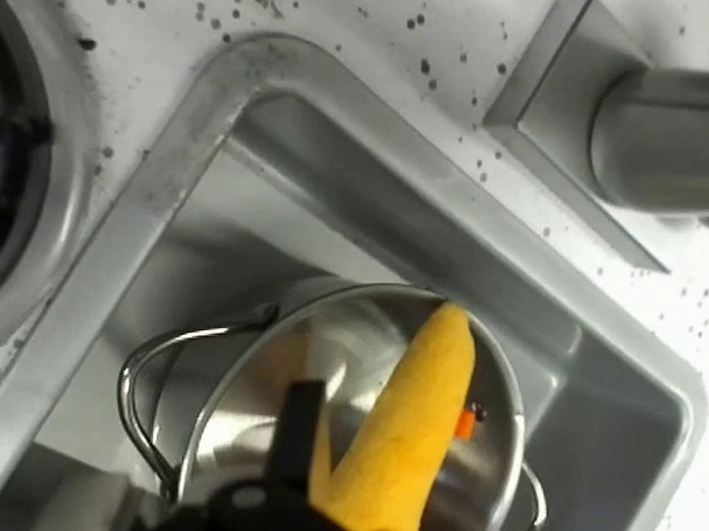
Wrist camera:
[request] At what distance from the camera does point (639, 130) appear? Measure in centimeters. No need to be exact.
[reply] I'd estimate 27 centimeters.
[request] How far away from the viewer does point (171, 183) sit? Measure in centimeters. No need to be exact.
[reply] Approximately 24 centimeters.
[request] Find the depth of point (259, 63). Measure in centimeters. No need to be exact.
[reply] Looks like 24 centimeters.
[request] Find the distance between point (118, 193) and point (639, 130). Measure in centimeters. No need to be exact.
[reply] They're about 16 centimeters apart.
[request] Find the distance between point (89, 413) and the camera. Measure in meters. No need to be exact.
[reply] It's roughly 0.30 meters from the lens.
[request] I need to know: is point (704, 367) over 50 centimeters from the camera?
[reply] no
